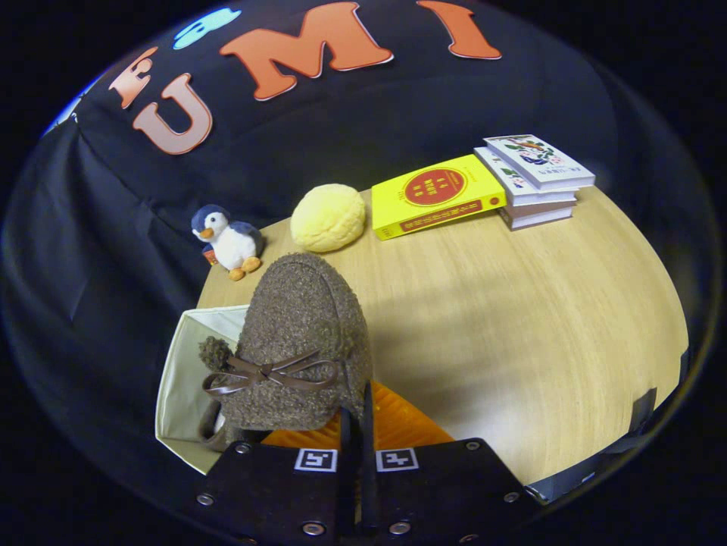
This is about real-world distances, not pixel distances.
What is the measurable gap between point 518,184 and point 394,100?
0.362m

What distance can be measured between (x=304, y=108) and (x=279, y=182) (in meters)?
0.276

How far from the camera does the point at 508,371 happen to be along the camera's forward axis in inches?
10.29

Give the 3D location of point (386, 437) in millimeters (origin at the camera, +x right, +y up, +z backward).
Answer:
(10, -77, -80)

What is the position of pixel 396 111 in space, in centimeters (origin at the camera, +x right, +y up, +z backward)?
(8.2, 45.2, -48.1)

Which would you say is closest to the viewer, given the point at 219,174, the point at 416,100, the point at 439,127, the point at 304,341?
the point at 304,341

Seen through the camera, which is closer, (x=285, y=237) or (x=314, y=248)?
(x=314, y=248)

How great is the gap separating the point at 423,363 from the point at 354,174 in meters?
0.571

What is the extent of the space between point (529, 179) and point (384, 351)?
441 millimetres

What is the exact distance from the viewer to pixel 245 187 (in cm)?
68.8

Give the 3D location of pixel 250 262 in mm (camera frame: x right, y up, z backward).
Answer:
(-283, 32, -578)

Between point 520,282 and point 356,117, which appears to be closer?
point 520,282

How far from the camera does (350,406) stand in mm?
103

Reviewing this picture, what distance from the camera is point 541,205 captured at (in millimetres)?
352

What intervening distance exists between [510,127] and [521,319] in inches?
22.53

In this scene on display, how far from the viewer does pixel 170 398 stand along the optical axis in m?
0.238

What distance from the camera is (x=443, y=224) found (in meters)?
0.465

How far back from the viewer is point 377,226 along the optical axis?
18.59 inches

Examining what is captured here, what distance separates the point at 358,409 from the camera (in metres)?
0.102

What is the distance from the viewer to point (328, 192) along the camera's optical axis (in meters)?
0.485

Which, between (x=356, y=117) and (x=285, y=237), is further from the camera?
(x=285, y=237)

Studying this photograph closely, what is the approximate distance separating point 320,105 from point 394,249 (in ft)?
1.475

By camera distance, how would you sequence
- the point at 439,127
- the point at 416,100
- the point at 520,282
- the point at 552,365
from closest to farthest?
the point at 552,365
the point at 520,282
the point at 416,100
the point at 439,127
